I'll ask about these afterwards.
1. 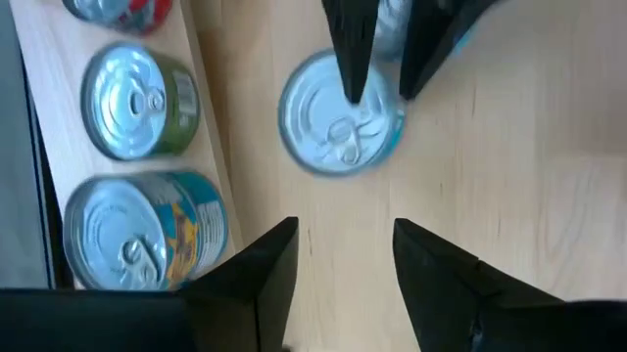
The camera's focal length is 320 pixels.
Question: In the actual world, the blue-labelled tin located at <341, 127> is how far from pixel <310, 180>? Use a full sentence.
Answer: A string stretched from the blue-labelled tin located at <341, 127> to pixel <310, 180> would measure 0.068 meters.

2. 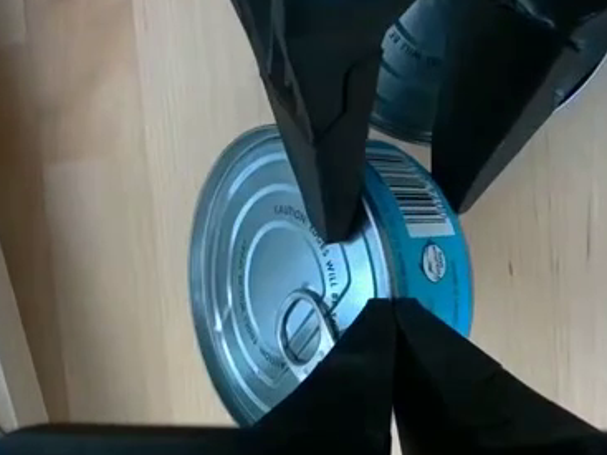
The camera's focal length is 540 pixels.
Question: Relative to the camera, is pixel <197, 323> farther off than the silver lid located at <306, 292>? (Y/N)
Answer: Y.

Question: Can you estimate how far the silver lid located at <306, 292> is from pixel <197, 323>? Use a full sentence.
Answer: Pixel <197, 323> and the silver lid located at <306, 292> sit about 0.048 meters from each other.

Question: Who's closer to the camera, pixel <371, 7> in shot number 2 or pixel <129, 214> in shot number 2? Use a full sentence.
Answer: Looking at pixel <371, 7> in shot number 2 and pixel <129, 214> in shot number 2, what sits nearer the lens is pixel <371, 7> in shot number 2.

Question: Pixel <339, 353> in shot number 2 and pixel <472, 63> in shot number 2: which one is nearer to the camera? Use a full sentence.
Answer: Of pixel <339, 353> in shot number 2 and pixel <472, 63> in shot number 2, the lower depth value goes to pixel <339, 353> in shot number 2.

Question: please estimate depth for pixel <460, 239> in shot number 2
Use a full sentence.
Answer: The estimated depth of pixel <460, 239> in shot number 2 from the camera is 0.124 meters.

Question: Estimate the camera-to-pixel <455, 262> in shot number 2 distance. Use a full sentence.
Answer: Along the camera's viewing axis, pixel <455, 262> in shot number 2 is 0.122 meters out.

